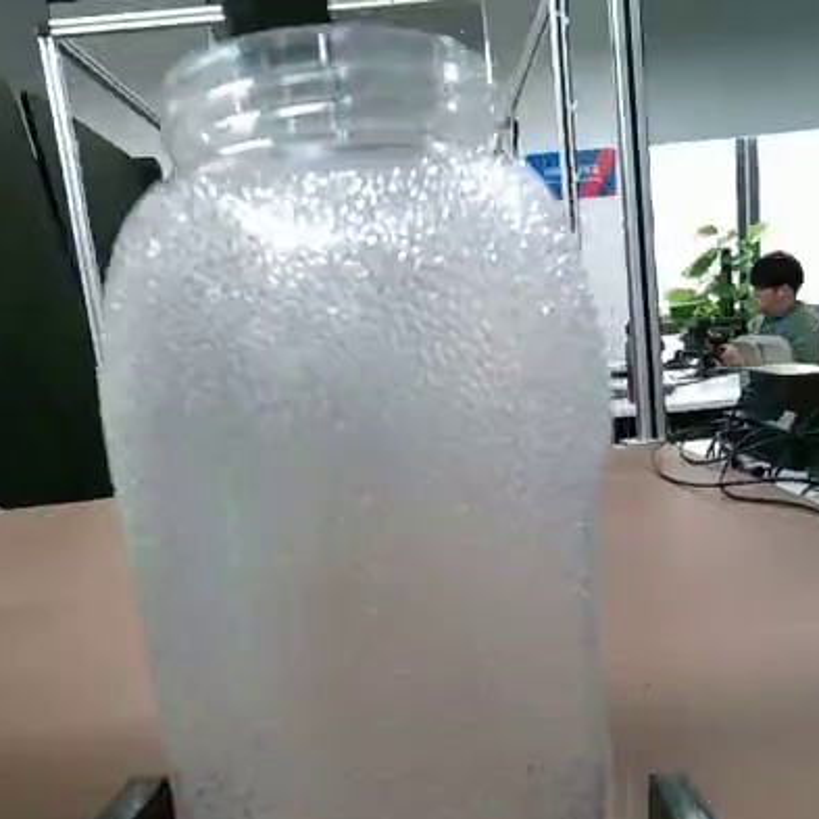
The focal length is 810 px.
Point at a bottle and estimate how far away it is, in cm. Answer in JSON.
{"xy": [378, 522], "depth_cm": 11.3}
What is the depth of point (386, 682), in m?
0.12
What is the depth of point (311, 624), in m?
0.12
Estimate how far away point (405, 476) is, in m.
0.11
